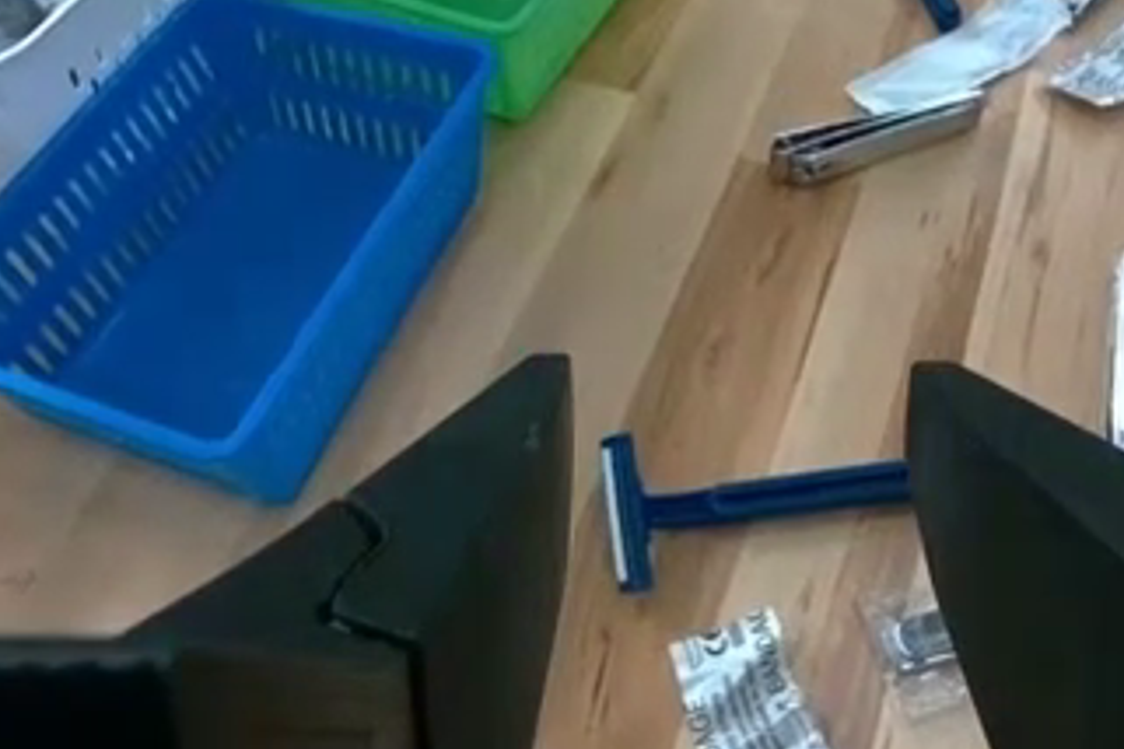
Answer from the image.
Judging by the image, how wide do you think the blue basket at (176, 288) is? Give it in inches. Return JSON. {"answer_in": 4.5}
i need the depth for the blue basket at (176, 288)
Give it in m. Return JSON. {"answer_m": 0.362}
